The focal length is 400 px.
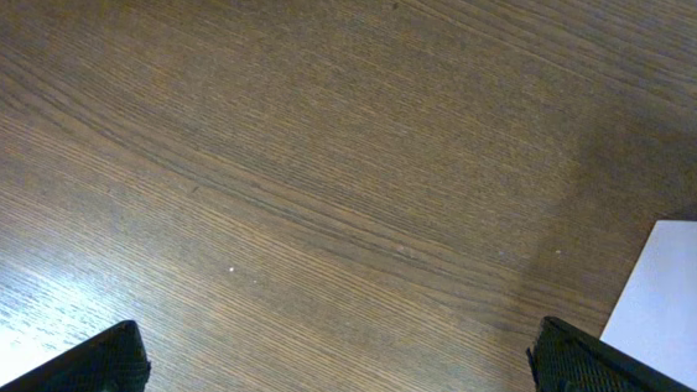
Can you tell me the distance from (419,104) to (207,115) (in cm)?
14.4

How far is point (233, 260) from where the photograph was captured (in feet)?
0.886

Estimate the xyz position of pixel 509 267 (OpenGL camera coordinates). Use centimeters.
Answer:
(10.4, -4.6, -25.9)

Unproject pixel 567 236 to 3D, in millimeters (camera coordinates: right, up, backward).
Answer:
(140, -26, -258)

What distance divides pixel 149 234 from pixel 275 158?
0.102 meters

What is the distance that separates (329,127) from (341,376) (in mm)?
165

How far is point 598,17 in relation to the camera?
0.864 ft

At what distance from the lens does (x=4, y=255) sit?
0.279 metres

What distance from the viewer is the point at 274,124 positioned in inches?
10.71

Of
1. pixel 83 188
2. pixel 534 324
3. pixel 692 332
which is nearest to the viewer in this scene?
pixel 692 332

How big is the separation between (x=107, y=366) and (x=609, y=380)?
9.5cm

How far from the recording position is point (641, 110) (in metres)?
0.259

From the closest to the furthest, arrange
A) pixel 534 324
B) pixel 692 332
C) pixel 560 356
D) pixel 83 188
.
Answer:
pixel 560 356
pixel 692 332
pixel 534 324
pixel 83 188

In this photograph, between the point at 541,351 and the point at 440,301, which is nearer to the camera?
the point at 541,351

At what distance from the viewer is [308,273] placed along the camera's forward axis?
267 millimetres

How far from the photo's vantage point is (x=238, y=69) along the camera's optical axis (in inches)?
10.83

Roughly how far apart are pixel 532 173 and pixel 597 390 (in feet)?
0.683

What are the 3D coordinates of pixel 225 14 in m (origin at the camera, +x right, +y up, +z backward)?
(-0.085, 0.126, -0.277)

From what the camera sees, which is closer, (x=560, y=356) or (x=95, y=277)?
(x=560, y=356)

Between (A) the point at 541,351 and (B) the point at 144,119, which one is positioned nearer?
(A) the point at 541,351

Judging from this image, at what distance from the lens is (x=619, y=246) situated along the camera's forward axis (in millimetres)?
256

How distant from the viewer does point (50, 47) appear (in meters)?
0.283

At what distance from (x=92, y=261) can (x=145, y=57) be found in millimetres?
148
